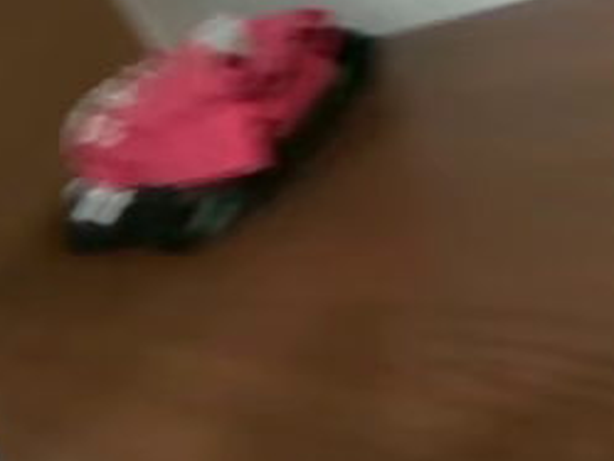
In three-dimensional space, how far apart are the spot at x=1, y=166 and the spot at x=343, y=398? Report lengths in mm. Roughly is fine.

About 720 mm.

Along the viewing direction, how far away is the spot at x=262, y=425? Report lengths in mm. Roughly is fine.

About 435 mm.

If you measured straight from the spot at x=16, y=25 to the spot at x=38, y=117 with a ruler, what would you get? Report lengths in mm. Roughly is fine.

About 116 mm.

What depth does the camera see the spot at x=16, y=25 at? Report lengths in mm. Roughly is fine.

About 1003 mm.

